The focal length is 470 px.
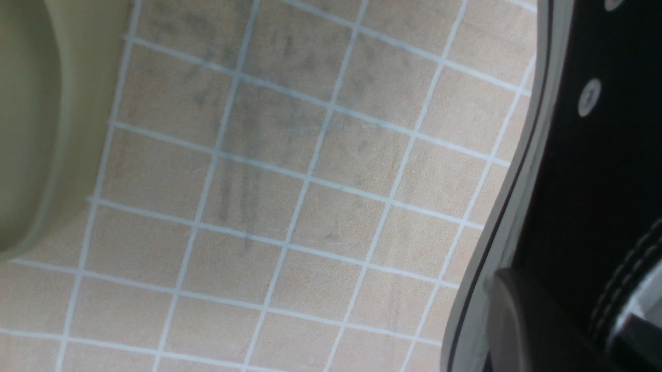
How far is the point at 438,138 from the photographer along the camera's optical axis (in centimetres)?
25.2

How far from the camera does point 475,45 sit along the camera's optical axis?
24.1cm

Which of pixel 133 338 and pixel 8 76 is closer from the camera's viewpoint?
pixel 8 76

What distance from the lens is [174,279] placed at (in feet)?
0.810

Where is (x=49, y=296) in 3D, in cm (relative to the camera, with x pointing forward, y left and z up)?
(23.7, 14.6, -5.2)

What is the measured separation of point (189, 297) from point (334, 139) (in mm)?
115

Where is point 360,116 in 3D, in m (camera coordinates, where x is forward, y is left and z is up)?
(0.241, -0.010, 0.040)

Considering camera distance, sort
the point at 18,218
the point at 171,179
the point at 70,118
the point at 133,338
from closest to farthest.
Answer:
the point at 70,118
the point at 18,218
the point at 171,179
the point at 133,338

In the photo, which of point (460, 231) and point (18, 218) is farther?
point (460, 231)

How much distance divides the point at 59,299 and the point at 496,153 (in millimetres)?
242

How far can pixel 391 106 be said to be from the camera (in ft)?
0.795

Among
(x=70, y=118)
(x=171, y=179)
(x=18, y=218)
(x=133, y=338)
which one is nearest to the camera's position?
(x=70, y=118)

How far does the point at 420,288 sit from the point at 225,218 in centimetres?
12.0

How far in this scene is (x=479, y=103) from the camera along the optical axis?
251mm

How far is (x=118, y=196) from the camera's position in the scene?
22.9cm

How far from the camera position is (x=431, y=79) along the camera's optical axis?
24.2 cm

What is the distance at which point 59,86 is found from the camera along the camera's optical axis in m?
0.176

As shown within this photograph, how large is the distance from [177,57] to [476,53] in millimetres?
148

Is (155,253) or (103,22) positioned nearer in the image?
(103,22)

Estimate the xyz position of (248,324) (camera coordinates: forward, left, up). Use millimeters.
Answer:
(263, 52, -73)

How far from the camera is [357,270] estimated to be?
266 mm

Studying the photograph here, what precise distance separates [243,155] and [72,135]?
0.249 ft

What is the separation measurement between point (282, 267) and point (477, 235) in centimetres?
11.4
